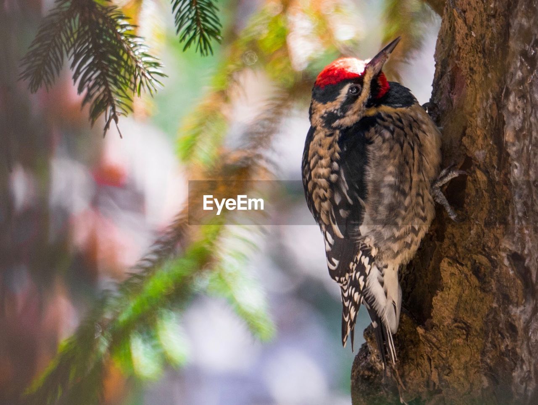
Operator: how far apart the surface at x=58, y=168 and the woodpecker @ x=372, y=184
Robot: Approx. 15.0 cm.
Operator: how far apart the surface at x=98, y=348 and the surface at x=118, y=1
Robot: Approx. 16.5 cm.
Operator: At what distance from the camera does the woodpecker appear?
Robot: Approx. 29.5 cm.
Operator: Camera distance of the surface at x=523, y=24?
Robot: Approx. 26.7 cm.
